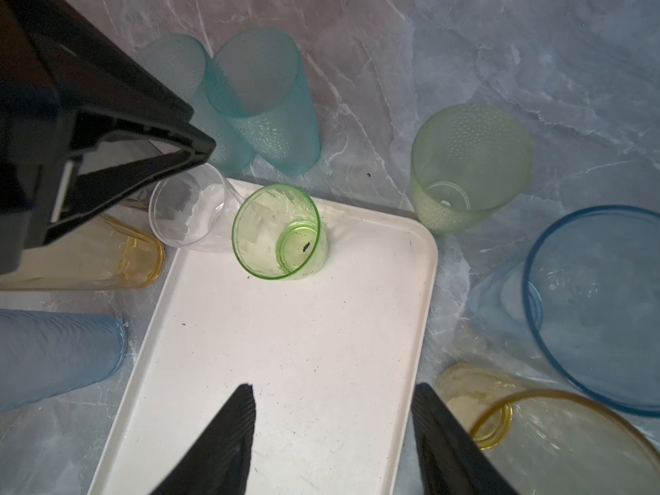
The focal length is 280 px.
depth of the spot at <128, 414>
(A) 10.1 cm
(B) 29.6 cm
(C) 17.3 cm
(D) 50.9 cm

(B)

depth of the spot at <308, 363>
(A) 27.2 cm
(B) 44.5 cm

(A)

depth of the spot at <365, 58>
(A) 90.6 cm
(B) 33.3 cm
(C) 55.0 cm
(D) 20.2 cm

(B)

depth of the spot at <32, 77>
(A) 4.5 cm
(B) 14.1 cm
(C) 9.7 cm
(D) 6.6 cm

(D)

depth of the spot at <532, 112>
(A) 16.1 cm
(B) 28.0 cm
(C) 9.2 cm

(B)

